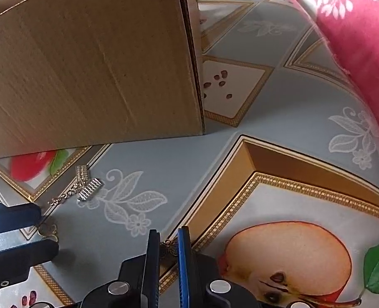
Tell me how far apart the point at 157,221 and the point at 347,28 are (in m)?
0.300

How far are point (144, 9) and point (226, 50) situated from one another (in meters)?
0.135

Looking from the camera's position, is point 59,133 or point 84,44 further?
point 59,133

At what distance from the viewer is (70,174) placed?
0.162m

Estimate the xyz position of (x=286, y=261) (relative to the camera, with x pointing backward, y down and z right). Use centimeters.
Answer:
(-10.4, 4.8, 4.5)

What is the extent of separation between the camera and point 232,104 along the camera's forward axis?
0.173m

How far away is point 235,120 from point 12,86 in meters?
0.140

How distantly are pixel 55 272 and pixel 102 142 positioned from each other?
91 millimetres

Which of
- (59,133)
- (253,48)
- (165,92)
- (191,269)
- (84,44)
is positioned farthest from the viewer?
(253,48)

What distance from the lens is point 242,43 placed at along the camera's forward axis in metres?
0.218

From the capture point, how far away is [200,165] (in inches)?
5.91

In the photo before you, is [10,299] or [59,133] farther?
[59,133]

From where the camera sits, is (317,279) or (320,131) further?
(320,131)

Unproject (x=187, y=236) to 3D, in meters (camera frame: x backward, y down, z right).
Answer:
(-0.109, 0.036, -0.001)

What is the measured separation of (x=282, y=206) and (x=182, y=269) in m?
0.062

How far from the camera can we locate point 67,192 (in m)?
0.153

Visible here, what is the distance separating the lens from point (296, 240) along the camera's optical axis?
10.8 centimetres

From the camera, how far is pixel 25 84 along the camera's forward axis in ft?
0.396

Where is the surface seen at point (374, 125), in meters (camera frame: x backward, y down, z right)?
(-0.144, -0.022, 0.129)

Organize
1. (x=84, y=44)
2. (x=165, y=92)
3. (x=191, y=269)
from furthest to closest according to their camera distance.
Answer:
(x=165, y=92)
(x=84, y=44)
(x=191, y=269)

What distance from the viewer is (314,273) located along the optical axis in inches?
3.79

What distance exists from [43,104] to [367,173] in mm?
192

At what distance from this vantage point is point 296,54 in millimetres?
193
